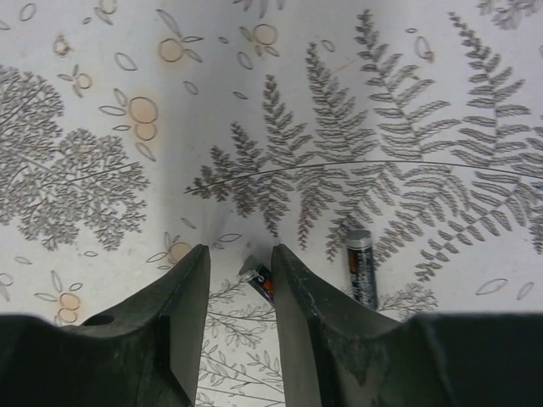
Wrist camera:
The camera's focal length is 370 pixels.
The camera is separated from the surface at <52, 125> by 13.7 cm.
The camera is separated from the surface at <304, 80> by 13.2 cm.
The camera is separated from the surface at <512, 197> by 14.5 cm.
The camera is separated from the surface at <501, 52> by 13.0 cm.
The camera is separated from the surface at <175, 243> by 15.2 cm.
The camera is separated from the surface at <406, 268> by 15.5 cm.
The estimated depth of the surface at <195, 365> from the camera is 10.6 cm.
